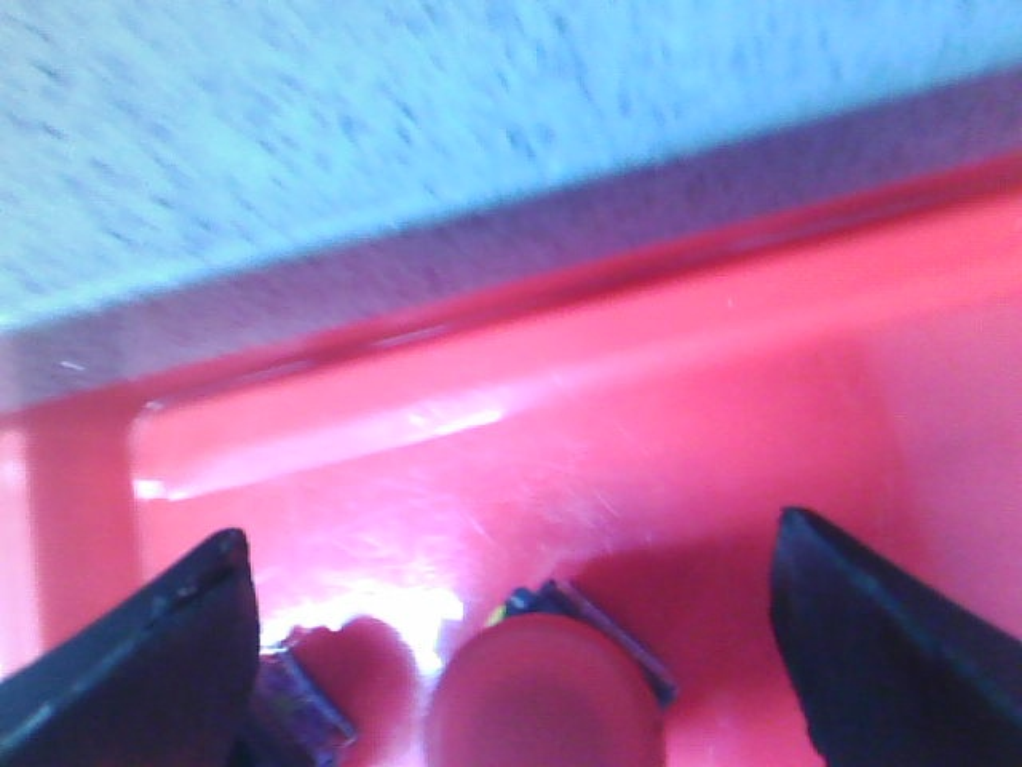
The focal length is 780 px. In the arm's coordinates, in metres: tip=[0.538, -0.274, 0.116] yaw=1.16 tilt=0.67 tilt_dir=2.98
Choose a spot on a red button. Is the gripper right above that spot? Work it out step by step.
Red button: pixel (543, 695)
Going straight down, the gripper lands at: (583, 583)
Error right in the picture ≈ 0.003 m
Error up in the picture ≈ -0.016 m
Picture right, in the arm's axes = (cos(yaw), sin(yaw)) = (cos(1.16), sin(1.16)) = (0.399, 0.917)
Picture up, in the arm's axes = (-sin(yaw), cos(yaw)) = (-0.917, 0.399)
Move = error right · picture right + error up · picture up = 0.003 · (0.399, 0.917) + (-0.016) · (-0.917, 0.399) = (0.016, -0.004) m
New position = tip + move = (0.538, -0.274) + (0.016, -0.004) = (0.554, -0.278) m
Distance to move = √(0.016² + (-0.004)²) = 0.016 m
Lined up (within 0.02 m)? 0.016 < 0.02, so yes
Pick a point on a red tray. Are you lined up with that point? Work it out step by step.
Red tray: pixel (639, 416)
Going straight down, the gripper lands at: (583, 583)
Error right in the picture ≈ 0.017 m
Error up in the picture ≈ 0.040 m
Picture right, in the arm's axes = (cos(yaw), sin(yaw)) = (cos(1.16), sin(1.16)) = (0.399, 0.917)
Picture up, in the arm's axes = (-sin(yaw), cos(yaw)) = (-0.917, 0.399)
Move = error right · picture right + error up · picture up = 0.017 · (0.399, 0.917) + 0.040 · (-0.917, 0.399) = (-0.030, 0.032) m
New position = tip + move = (0.538, -0.274) + (-0.030, 0.032) = (0.508, -0.242) m
Distance to move = √((-0.030)² + 0.032²) = 0.044 m
Lined up (within 0.02 m)? 0.044 ≥ 0.02, so no
